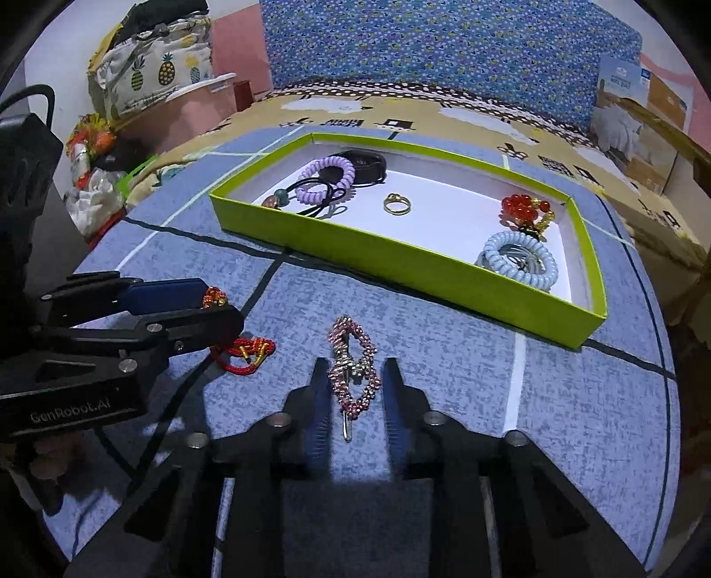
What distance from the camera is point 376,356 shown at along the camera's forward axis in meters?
0.13

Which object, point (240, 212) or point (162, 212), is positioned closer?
point (240, 212)

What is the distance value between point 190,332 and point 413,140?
0.34 metres

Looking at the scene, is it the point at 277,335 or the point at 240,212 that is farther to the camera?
the point at 240,212

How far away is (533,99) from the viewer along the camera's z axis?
81.0cm

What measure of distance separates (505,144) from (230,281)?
70.7 centimetres

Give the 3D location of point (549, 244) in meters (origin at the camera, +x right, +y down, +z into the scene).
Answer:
(0.163, -0.045, 0.183)

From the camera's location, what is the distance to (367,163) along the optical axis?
24.4cm

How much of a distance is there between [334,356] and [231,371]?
5.3 cm

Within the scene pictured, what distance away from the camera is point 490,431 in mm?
103

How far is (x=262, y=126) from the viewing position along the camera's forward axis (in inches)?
24.10

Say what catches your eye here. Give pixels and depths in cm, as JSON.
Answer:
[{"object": "beaded hair clip", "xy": [353, 369], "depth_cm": 12.5}]

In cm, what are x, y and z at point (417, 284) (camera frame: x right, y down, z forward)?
(3.5, -0.8, 14.7)

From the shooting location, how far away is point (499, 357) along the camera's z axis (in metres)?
0.13

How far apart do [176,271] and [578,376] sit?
27.7 cm

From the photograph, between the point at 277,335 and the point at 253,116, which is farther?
the point at 253,116

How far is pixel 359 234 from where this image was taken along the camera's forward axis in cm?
13.9

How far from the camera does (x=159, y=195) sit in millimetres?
263
